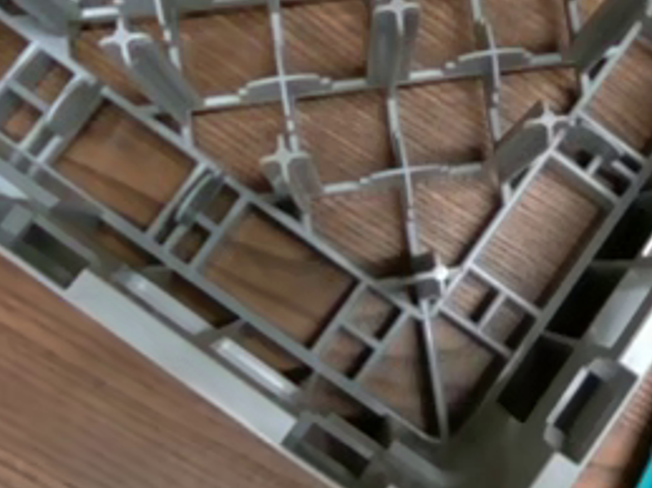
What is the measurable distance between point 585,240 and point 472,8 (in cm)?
10.1

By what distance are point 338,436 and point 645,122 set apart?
182mm

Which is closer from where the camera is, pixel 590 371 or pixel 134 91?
pixel 590 371

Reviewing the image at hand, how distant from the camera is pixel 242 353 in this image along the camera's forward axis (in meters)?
0.252

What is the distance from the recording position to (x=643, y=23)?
11.83 inches

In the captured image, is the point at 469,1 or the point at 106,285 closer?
the point at 106,285

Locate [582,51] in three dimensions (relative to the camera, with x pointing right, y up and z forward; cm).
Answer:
(9.2, 6.9, 28.3)

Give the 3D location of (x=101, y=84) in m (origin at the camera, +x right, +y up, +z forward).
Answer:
(-0.075, 0.055, 0.304)

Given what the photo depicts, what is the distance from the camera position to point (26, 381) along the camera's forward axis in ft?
1.057

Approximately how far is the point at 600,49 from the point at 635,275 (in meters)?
0.084

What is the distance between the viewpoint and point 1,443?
321mm

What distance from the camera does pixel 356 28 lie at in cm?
31.6

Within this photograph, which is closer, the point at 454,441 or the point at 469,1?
the point at 454,441

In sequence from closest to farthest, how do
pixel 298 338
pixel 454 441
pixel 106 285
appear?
1. pixel 106 285
2. pixel 454 441
3. pixel 298 338

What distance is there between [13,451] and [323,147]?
0.517 feet

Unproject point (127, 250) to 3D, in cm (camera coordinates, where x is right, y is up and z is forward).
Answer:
(-6.9, -0.2, 31.1)

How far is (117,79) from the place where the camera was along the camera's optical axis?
31.7cm

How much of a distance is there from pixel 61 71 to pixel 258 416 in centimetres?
16.8

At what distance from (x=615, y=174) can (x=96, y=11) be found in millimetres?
198

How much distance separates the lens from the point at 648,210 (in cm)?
27.5

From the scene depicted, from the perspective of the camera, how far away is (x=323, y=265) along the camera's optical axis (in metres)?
0.314

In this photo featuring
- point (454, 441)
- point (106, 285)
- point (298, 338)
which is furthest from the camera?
point (298, 338)

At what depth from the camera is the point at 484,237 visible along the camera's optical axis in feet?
0.978
